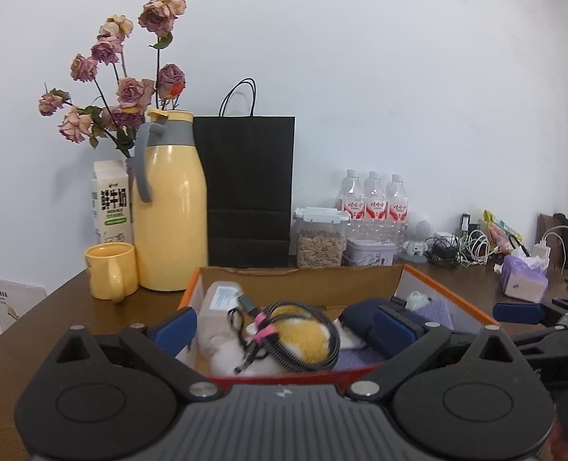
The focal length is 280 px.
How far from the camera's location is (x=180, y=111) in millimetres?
427

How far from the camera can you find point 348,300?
16.78 inches

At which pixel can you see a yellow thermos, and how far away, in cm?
(170,212), 42.8 cm

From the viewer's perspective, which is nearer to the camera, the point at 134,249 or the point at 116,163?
the point at 134,249

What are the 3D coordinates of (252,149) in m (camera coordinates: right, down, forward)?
(-0.066, -0.171, 0.562)

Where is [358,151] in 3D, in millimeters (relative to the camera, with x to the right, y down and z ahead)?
(194, -208, 689)

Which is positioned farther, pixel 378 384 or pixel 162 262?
pixel 162 262

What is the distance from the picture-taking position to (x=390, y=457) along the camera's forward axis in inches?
1.37

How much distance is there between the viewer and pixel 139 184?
38.2 centimetres

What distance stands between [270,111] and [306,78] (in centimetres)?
13.3

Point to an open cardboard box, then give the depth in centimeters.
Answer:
[298, 276], 40.5 centimeters

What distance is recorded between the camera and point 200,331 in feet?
0.874

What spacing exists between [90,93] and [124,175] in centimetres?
36.5

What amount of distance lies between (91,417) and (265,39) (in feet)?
2.589

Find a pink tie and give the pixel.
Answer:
(266, 330)

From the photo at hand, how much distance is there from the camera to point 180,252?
448 mm

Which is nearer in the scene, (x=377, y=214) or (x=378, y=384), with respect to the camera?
(x=378, y=384)

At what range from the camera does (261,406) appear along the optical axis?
0.051m

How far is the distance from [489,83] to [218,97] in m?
0.918

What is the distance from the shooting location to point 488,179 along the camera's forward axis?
0.744 meters

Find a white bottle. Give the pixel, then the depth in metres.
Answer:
(219, 304), 0.284 metres
